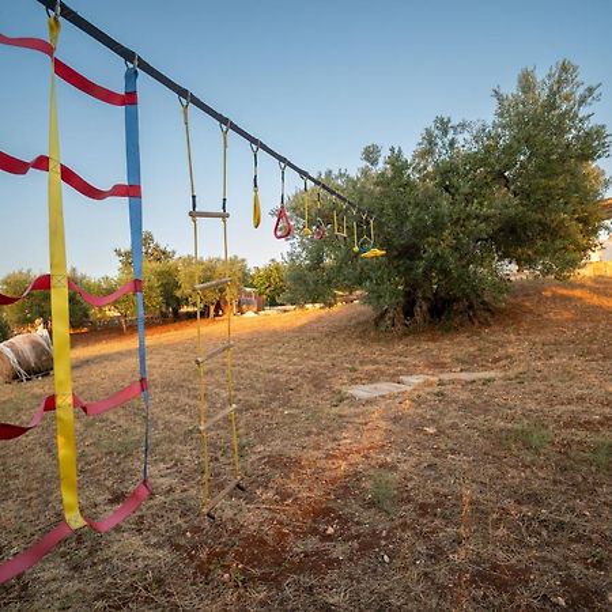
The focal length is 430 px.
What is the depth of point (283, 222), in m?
4.764
